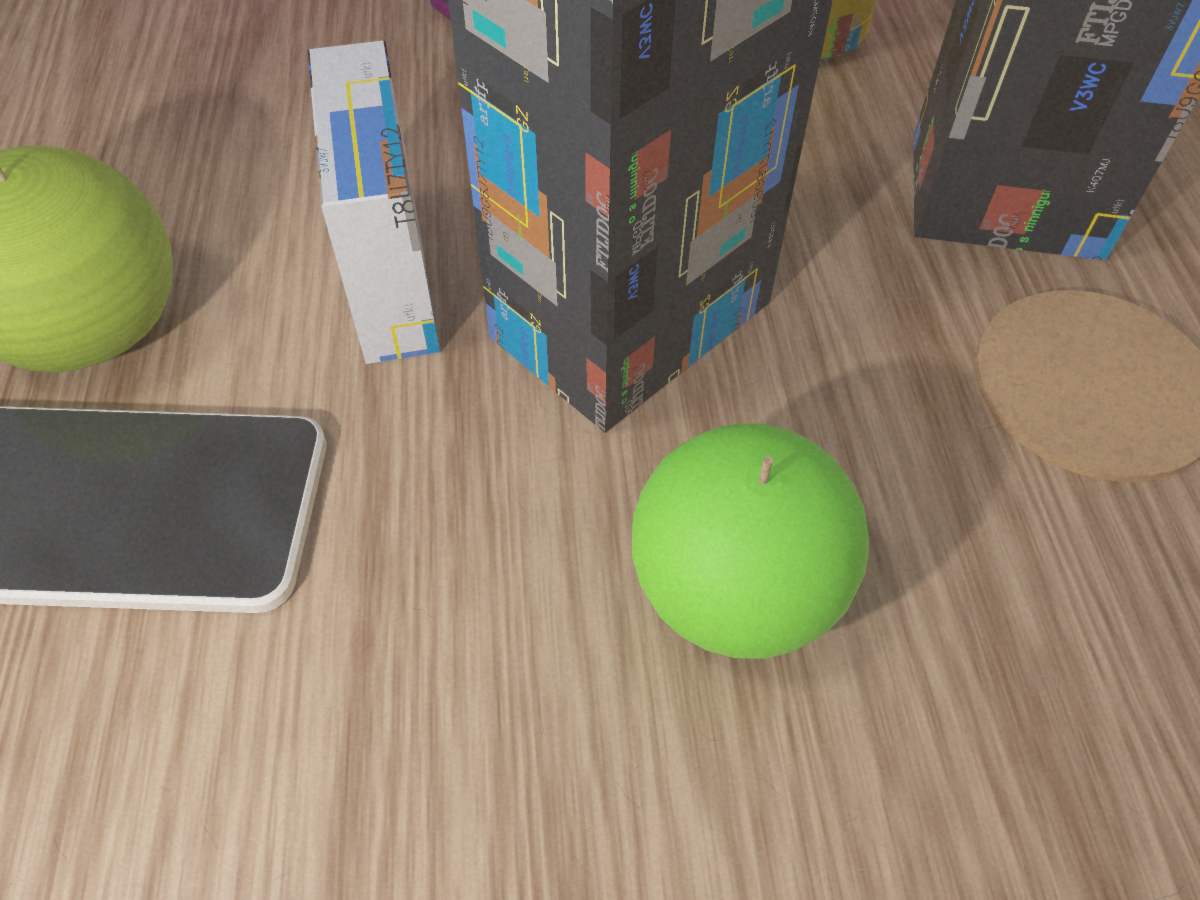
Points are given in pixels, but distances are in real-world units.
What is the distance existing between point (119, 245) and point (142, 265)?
1.1 cm

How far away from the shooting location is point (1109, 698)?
0.316 m

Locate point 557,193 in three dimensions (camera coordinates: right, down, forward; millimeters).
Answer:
(-12, -75, 299)

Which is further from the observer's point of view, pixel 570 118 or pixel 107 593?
pixel 107 593

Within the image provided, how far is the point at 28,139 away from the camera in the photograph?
464 millimetres

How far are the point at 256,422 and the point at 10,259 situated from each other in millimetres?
92

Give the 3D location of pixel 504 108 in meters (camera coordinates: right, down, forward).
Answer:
(-0.027, -0.098, 0.293)

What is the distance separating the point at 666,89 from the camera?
26.9 centimetres

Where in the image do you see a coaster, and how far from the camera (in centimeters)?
(1093, 385), 38.1 centimeters

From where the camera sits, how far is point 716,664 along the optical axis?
32.2 centimetres

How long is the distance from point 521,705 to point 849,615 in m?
0.109

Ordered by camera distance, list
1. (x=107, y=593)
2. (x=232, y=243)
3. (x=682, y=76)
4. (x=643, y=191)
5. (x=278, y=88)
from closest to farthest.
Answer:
1. (x=682, y=76)
2. (x=643, y=191)
3. (x=107, y=593)
4. (x=232, y=243)
5. (x=278, y=88)

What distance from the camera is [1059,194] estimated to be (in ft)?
1.316

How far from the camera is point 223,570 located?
33.0 centimetres

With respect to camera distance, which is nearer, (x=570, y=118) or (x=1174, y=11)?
(x=570, y=118)

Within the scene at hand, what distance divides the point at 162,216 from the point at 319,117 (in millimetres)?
126

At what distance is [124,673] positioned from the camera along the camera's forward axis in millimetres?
319

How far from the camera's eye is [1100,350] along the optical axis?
1.284ft
